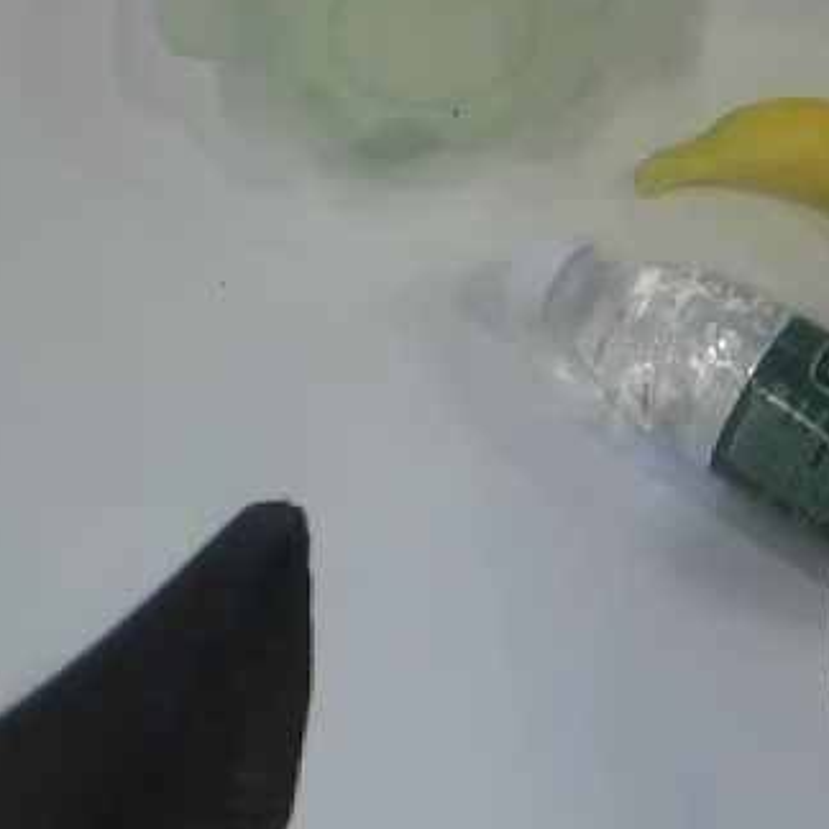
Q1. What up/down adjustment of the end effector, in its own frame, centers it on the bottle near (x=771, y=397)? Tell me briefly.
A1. Move 10.8 centimeters down.

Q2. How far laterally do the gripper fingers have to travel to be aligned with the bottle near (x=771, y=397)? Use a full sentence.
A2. The sideways correction needed to align the end effector with the bottle near (x=771, y=397) is 6.4 centimeters right.

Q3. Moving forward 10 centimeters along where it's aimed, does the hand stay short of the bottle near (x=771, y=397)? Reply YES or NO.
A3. YES.

